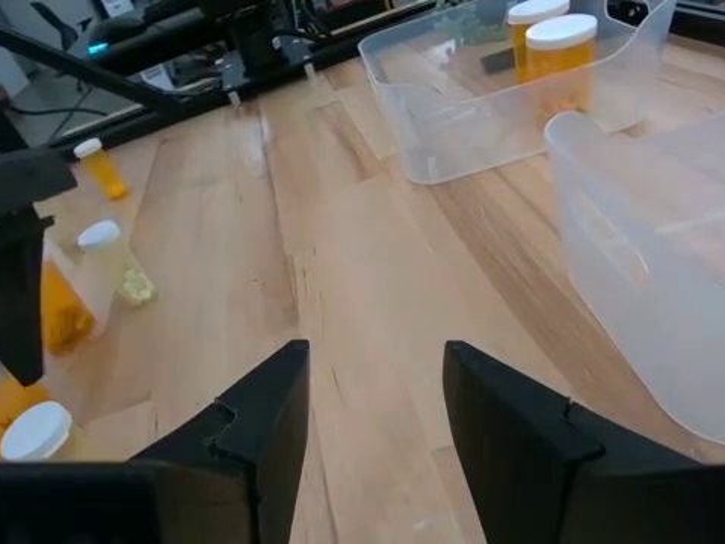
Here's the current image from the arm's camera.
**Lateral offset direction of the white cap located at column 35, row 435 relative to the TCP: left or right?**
left

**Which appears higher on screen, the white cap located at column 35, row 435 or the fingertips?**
the fingertips

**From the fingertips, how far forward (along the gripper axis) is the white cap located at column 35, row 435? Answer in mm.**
62 mm

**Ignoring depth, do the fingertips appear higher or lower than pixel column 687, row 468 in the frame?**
higher

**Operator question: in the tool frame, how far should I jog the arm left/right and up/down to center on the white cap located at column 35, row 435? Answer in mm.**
left 131 mm and down 72 mm

